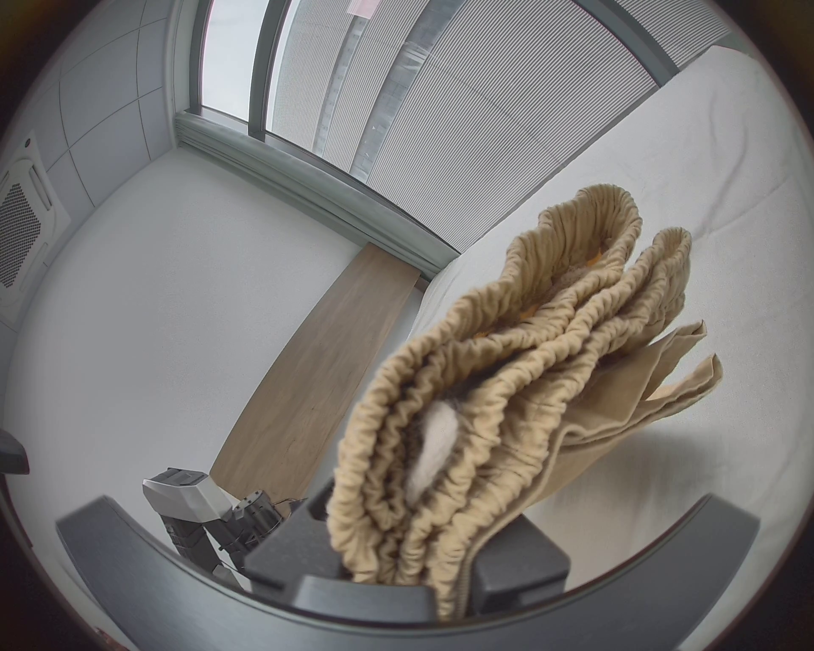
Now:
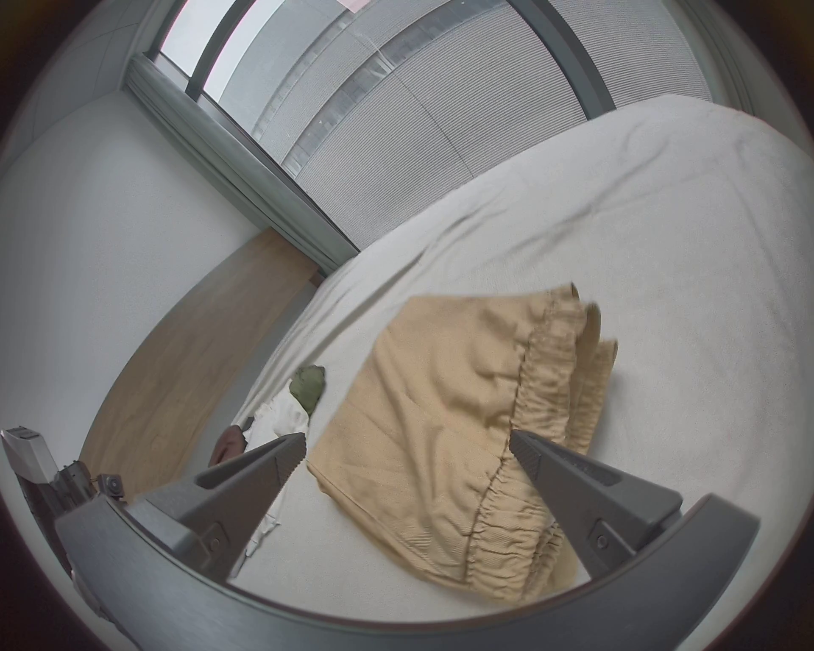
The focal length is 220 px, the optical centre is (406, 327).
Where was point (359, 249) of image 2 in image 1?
[459, 250]
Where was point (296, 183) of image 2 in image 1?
[385, 198]
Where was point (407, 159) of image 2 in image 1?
[491, 154]
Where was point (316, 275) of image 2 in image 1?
[420, 280]
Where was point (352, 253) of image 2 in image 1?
[453, 254]
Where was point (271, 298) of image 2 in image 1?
[384, 308]
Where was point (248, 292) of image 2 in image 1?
[363, 305]
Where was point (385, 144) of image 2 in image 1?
[466, 144]
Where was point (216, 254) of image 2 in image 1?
[326, 275]
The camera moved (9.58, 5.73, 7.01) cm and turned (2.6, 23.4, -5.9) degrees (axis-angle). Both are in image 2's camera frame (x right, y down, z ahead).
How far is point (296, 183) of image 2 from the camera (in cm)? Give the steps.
In image 1: (385, 198)
Lens distortion: too large to triangulate
Depth ≈ 101.2 cm
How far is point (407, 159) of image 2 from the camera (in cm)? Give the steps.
In image 1: (491, 154)
Lens distortion: too large to triangulate
Depth ≈ 83.1 cm
